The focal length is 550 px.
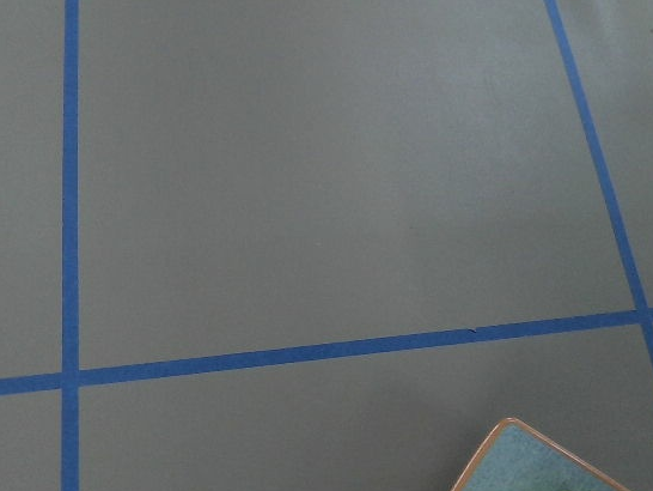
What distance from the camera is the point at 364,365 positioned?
0.374m

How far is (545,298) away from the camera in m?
0.410

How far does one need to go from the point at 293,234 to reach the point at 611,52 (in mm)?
327

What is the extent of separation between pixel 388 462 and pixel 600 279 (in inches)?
8.28

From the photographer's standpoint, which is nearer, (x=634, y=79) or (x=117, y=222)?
(x=117, y=222)

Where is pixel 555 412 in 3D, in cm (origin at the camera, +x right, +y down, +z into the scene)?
(15.6, 11.4, 38.5)

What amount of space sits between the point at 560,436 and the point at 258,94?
0.325m

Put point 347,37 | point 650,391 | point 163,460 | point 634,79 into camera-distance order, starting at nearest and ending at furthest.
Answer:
point 163,460, point 650,391, point 347,37, point 634,79

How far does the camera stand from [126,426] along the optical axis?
1.112ft

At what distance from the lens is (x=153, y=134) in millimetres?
400

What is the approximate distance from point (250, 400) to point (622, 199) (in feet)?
1.067

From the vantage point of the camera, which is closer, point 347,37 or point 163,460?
point 163,460

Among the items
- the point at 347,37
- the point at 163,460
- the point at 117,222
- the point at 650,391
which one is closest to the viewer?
the point at 163,460

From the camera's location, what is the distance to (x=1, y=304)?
0.348 meters

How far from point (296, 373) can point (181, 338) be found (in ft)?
0.258

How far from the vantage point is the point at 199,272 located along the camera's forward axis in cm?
37.5

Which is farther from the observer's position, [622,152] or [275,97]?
[622,152]

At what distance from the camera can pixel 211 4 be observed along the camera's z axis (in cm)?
44.1

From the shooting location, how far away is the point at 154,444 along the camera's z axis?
0.339m

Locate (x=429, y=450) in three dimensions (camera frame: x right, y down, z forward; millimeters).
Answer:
(67, 134, 364)

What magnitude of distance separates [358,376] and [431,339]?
58 millimetres

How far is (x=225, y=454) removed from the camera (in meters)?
0.343

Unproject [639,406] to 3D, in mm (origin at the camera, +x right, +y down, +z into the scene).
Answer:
(219, 113, 396)
